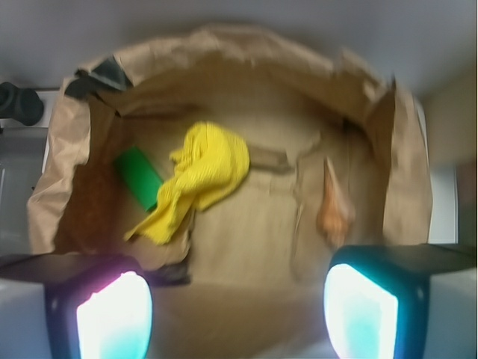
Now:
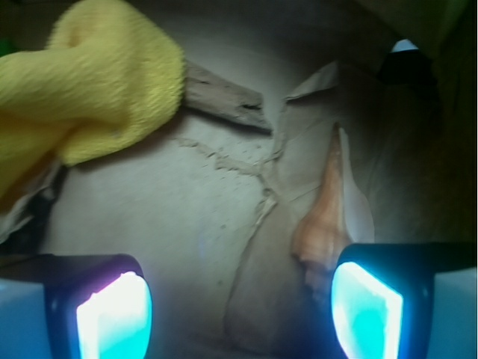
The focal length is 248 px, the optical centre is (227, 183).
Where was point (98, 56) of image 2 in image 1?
[220, 160]
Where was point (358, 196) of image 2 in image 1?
[343, 194]
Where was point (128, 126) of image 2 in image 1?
[229, 185]
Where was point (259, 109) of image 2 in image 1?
[286, 159]
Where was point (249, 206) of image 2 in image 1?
[291, 210]
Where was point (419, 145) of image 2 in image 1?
[368, 162]
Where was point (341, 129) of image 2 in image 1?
[328, 161]
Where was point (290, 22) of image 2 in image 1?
[290, 110]
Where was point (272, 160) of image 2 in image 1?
[298, 184]
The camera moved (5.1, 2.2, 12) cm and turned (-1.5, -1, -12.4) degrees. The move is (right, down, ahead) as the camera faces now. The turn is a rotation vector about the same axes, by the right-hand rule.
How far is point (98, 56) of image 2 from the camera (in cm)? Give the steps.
Same point in image 1: (220, 160)
Lens distortion: too large to triangulate
Depth by eye: about 8.8 cm
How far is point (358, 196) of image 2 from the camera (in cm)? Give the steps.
Same point in image 1: (343, 194)
Lens distortion: small
With the camera's turn undone = (343, 194) rotated by (1.5, 1, 12.4) degrees = (344, 213)
Disparity in y = 213 - 196 = 17 px
Pixels from centre = 213 - 183 = 30 px
Depth = (focal length * move down - pixels from centre * move ahead) / disparity = (248 * 2.2 - 30 * 12) / 17 = (545.6 - 360) / 17 = 185.6 / 17 = 10.9 cm
